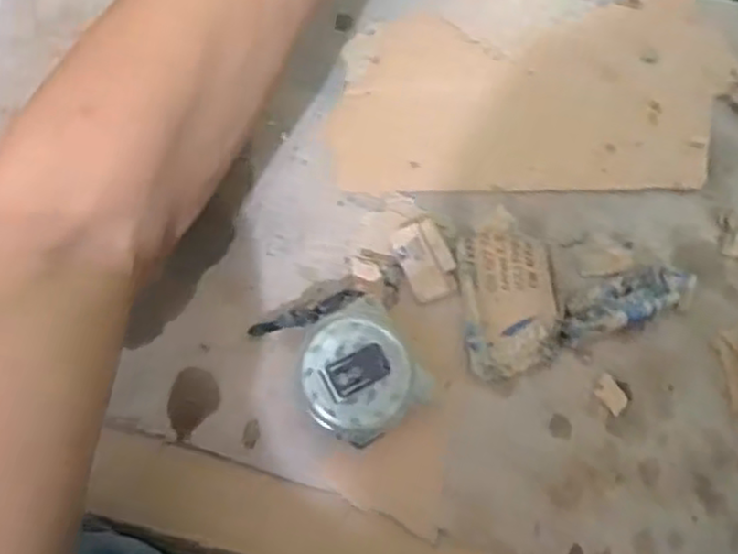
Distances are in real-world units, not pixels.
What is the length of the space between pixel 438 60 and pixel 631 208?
141 mm

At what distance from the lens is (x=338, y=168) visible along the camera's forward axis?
41.3cm

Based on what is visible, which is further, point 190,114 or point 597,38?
point 597,38

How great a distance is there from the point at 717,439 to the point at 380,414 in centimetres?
18.4

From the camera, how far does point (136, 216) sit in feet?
0.957

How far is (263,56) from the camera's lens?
0.320 meters

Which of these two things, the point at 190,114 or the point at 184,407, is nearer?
the point at 190,114

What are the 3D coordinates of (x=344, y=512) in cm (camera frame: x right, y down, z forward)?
(-1.3, 12.2, 37.4)

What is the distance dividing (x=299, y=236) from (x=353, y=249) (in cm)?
3.2

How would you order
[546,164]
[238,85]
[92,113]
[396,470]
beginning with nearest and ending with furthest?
[92,113]
[238,85]
[396,470]
[546,164]

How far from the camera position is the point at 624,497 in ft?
1.247

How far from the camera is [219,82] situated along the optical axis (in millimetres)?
306

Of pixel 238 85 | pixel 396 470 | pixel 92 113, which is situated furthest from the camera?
pixel 396 470

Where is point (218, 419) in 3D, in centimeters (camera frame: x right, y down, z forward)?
(-8.0, 7.5, 38.0)

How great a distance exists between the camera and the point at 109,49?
288 mm

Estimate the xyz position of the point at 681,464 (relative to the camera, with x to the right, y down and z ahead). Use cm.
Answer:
(16.4, 9.8, 38.5)

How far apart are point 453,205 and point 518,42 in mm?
110

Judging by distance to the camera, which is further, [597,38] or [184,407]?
[597,38]

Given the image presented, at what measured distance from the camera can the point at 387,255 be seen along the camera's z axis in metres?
0.396

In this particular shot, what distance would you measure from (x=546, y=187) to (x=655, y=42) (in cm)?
11.9

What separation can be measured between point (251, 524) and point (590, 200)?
25.7cm

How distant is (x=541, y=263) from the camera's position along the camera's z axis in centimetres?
39.4

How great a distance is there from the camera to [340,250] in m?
0.403
